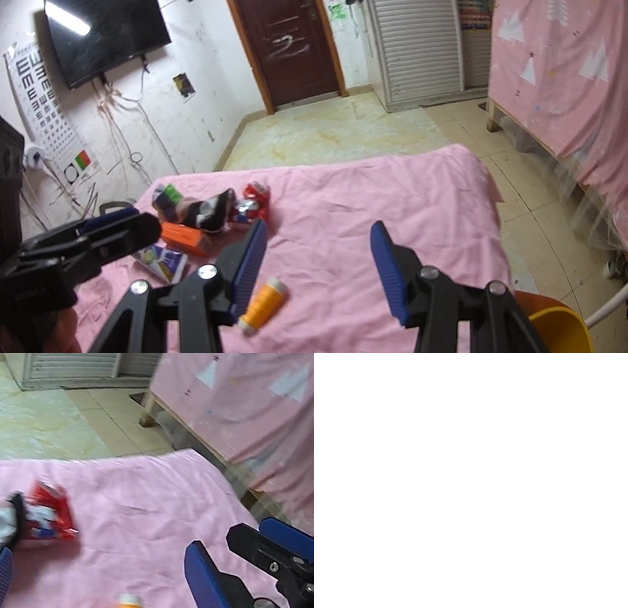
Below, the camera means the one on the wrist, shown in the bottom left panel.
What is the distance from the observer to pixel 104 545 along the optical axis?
0.265 m

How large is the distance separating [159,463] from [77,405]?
1698 millimetres

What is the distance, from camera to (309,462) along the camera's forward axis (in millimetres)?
1282

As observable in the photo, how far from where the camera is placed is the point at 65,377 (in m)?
1.993

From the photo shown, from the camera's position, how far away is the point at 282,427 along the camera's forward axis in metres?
1.297

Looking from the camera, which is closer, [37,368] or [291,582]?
[291,582]

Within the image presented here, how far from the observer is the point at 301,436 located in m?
1.259

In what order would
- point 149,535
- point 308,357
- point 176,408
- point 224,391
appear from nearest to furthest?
point 149,535 < point 308,357 < point 224,391 < point 176,408

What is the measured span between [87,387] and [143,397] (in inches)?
18.43

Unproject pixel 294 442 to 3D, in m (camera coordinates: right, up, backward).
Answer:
(0.660, 0.170, -1.279)

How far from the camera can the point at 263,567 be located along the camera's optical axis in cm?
15.5

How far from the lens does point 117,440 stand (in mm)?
1761

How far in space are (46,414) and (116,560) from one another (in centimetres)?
166.9

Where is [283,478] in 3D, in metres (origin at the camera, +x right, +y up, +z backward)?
(0.615, 0.009, -1.322)

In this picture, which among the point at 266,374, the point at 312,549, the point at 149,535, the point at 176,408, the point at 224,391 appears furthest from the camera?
the point at 176,408

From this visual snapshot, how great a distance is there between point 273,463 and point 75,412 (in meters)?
1.259

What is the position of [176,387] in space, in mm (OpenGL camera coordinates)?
(130, 543, -1672)

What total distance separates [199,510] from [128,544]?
4.03 inches

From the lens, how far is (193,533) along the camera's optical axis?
31.4cm

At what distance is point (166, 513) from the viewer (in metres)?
0.322

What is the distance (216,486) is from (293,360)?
119.4 cm

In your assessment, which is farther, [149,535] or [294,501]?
[294,501]

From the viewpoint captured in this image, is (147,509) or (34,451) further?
(34,451)
